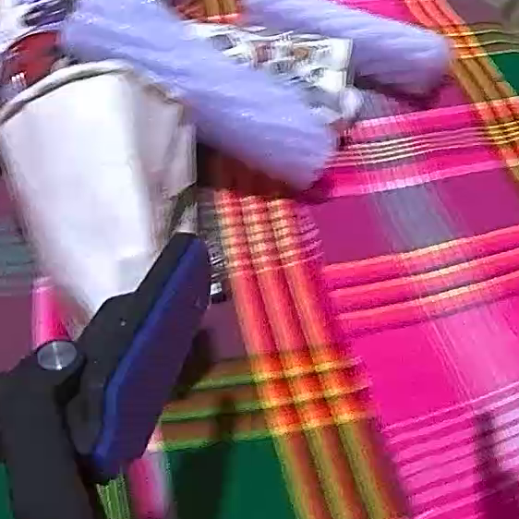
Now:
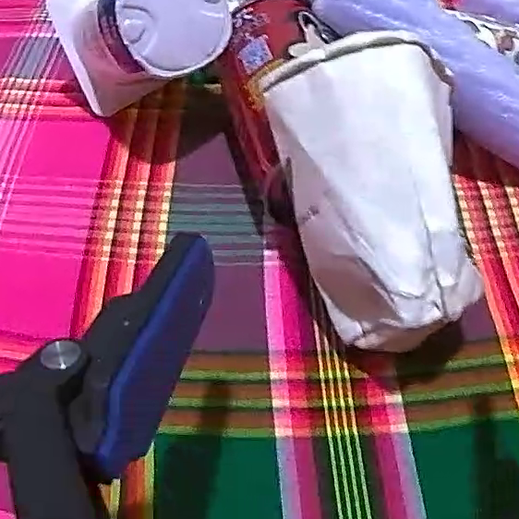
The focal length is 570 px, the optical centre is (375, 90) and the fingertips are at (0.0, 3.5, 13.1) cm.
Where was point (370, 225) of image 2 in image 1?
[75, 256]
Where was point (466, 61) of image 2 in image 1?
[204, 80]
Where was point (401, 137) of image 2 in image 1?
[97, 169]
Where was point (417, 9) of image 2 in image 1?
[155, 33]
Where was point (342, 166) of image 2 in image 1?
[51, 201]
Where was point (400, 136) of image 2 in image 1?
[96, 168]
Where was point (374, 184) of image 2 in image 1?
[76, 217]
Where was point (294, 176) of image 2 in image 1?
[22, 211]
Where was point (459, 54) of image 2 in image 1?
[195, 73]
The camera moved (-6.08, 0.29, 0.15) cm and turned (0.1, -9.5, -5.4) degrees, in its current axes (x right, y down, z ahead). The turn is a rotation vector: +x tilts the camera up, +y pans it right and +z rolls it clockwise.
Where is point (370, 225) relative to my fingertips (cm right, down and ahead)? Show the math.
In image 1: (75, 256)
Lens distortion: too large to triangulate
Estimated depth ≈ 14.5 cm
Right of the camera = (x − centre x) × depth ÷ focal length = (370 − 375) × 14.5 ÷ 570 = -0.1 cm
Down from the camera = (y − centre y) × depth ÷ focal length = (225 − 90) × 14.5 ÷ 570 = 3.4 cm
Offset = (right, down, depth) − fingertips = (-0.1, 3.4, 14.5) − (0.0, 3.5, 13.1) = (-0.1, -0.1, 1.4) cm
Between the fingers? maybe
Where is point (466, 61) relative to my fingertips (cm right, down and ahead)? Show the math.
In image 1: (204, 80)
Lens distortion: small
With the camera's turn undone = (204, 80) rotated by (-0.1, 9.5, 5.4) degrees = (304, 70)
Shift in x = 304 − 466 = -162 px
Pixels from centre = 304 − 375 = -71 px
Depth = (focal length × move right − pixels from centre × move ahead) ÷ shift = (570 × (-6.08) − (-71) × 0.15) ÷ (-162) = (-3465.6 − (-10.65)) ÷ (-162) = -3454.95 ÷ (-162) = 21.3 cm
Right of the camera = (x − centre x) × depth ÷ focal length = (466 − 375) × 21.3 ÷ 570 = 3.4 cm
Down from the camera = (y − centre y) × depth ÷ focal length = (61 − 90) × 21.3 ÷ 570 = -1.1 cm
Offset = (right, down, depth) − fingertips = (3.4, -1.1, 21.3) − (0.0, 3.5, 13.1) = (3.4, -4.6, 8.2) cm
Between the fingers? no
